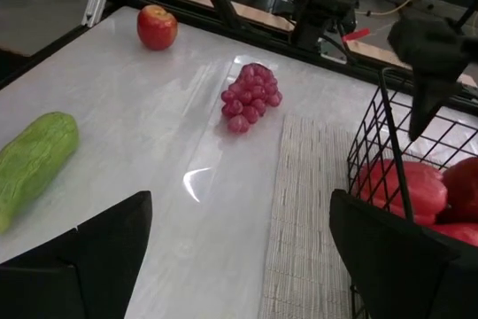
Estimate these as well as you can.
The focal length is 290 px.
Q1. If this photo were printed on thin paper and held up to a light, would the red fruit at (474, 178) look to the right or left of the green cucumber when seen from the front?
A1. right

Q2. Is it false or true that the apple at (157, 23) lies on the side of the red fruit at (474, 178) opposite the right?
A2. true

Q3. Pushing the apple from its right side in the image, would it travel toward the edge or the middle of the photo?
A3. the edge

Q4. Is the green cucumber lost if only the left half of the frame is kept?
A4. no

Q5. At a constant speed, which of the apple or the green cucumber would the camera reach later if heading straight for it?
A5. the apple

